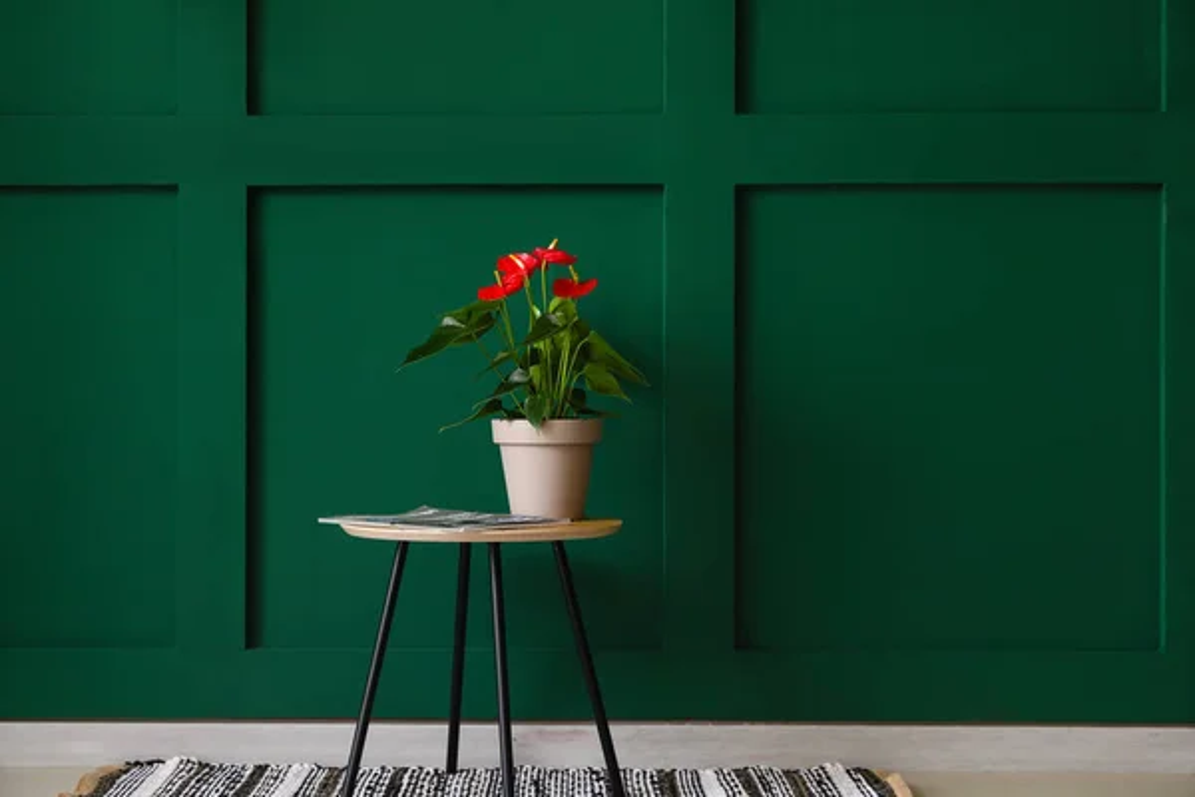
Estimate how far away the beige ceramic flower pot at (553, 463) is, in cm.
186.5
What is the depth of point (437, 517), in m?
1.772
